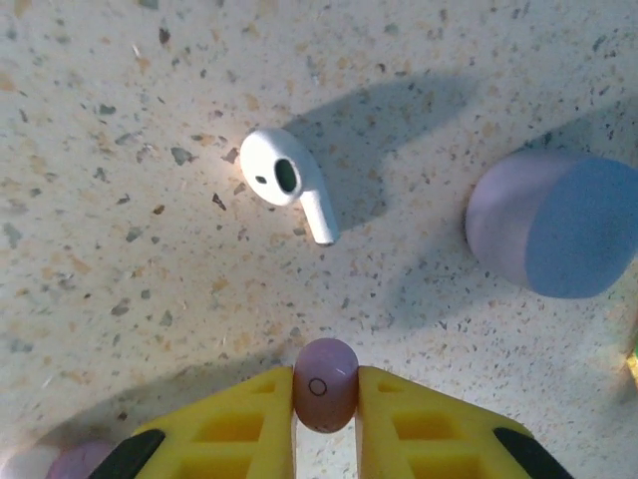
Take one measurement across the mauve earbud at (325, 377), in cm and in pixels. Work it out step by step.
Real span ≈ 2.1 cm
Edge pixels: (325, 338), (325, 433)
Span in the image = 433 - 338 = 95 px
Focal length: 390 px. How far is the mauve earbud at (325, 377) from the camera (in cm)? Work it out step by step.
Depth = focal length * real span / span in the image = 390 * 2.1 / 95 = 8.6 cm
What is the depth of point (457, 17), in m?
0.094
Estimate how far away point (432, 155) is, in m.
0.104
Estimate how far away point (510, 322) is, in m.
0.147
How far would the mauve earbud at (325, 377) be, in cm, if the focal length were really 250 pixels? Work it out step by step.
Depth = focal length * real span / span in the image = 250 * 2.1 / 95 = 5.5 cm
